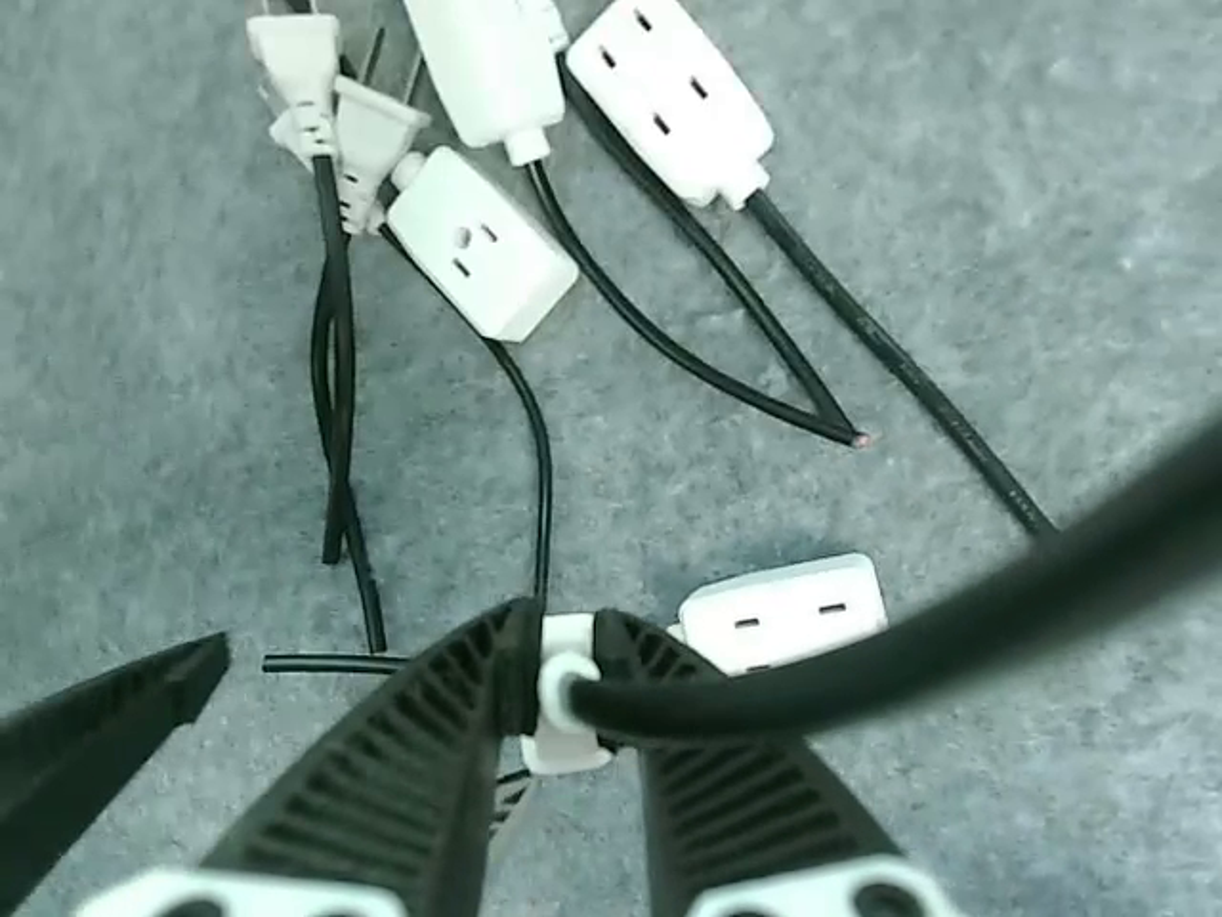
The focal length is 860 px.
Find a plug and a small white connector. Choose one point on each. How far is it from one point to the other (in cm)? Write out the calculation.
Plug: pixel (646, 65), depth ≈ 21.0 cm
Small white connector: pixel (485, 48), depth ≈ 21.3 cm
Difference across the image ≈ 4.0 cm
Depth difference = 21.3 - 21.0 = 0.3 cm
Straight-line distance = √(difference across the image² + depth difference²) = √(4.0² + 0.3²) = 4.0 cm
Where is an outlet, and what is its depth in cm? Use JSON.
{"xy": [753, 621], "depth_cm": 21.4}
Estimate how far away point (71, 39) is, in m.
0.290
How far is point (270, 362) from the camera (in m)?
0.274
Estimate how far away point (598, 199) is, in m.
0.236
